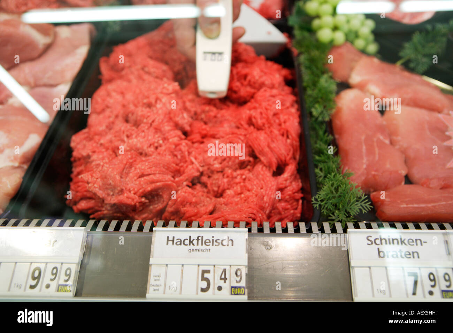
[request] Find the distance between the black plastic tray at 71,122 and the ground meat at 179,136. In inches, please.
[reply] 5.6 in
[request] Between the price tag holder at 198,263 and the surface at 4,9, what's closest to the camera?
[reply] the price tag holder at 198,263
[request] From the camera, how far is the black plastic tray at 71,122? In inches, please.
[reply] 17.7 in
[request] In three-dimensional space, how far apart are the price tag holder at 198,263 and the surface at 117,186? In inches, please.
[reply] 5.0 in
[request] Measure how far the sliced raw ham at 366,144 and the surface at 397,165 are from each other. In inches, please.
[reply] 1.7 in
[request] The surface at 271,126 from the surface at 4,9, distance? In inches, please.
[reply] 15.4 in
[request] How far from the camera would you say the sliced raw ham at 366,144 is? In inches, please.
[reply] 17.4 in
